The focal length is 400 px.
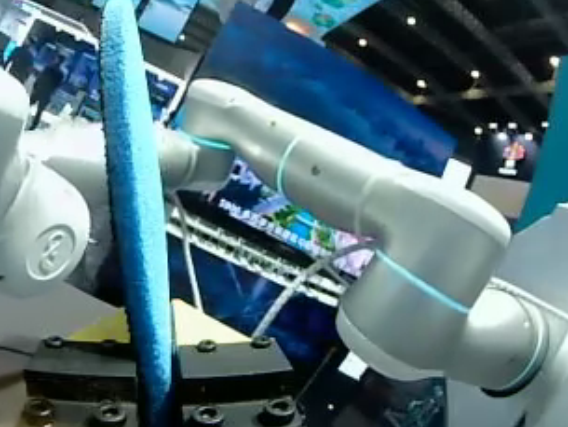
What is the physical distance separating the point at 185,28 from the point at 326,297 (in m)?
4.898

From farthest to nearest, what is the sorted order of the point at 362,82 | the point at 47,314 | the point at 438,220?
the point at 362,82
the point at 47,314
the point at 438,220

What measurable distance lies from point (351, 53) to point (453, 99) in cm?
214.6

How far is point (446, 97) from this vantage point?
6.783 meters

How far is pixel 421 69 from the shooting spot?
6.510 metres

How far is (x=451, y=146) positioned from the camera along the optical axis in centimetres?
276.6

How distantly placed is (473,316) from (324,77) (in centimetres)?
220.1

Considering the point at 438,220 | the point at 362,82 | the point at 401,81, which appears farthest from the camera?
the point at 401,81

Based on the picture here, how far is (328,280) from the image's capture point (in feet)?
9.451

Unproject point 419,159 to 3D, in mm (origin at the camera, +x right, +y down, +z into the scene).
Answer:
(989, -348, 2700)

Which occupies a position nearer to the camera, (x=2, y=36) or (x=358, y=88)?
(x=358, y=88)

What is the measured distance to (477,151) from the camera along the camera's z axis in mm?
7380

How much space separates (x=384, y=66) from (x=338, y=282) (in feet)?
16.598

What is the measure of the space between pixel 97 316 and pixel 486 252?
0.864 metres

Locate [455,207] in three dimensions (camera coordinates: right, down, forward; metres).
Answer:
(0.152, 0.000, 0.324)

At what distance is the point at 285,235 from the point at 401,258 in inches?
88.06

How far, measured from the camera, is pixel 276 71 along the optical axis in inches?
88.39

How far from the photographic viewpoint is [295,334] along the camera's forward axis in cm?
264.7

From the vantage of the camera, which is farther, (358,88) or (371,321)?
(358,88)

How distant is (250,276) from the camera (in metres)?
2.485

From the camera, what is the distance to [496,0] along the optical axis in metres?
4.119

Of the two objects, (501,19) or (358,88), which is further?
(501,19)

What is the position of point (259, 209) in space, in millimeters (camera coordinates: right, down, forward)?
(-151, -24, 2477)
